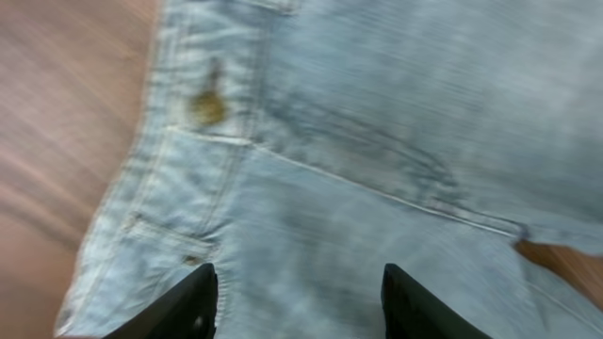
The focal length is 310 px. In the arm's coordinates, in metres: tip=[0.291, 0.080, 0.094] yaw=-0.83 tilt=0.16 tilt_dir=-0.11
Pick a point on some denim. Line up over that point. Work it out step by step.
Denim: at (400, 149)
Where the gripper would land: (280, 165)
Offset right in the picture ≈ 0.080 m
Offset up in the picture ≈ 0.009 m
Picture right, in the arm's axes = (cos(yaw), sin(yaw)) = (cos(-0.83), sin(-0.83)) = (0.675, -0.738)
Picture up, in the arm's axes = (-sin(yaw), cos(yaw)) = (0.738, 0.675)
Move = offset right · picture right + offset up · picture up = 0.080 · (0.675, -0.738) + 0.009 · (0.738, 0.675) = (0.061, -0.053) m
New position = tip + move = (0.291, 0.080) + (0.061, -0.053) = (0.352, 0.027) m
Length of the move = √(0.061² + (-0.053)²) = 0.081 m
Lined up to begin with (within 0.02 m)? 0.081 ≥ 0.02, so no
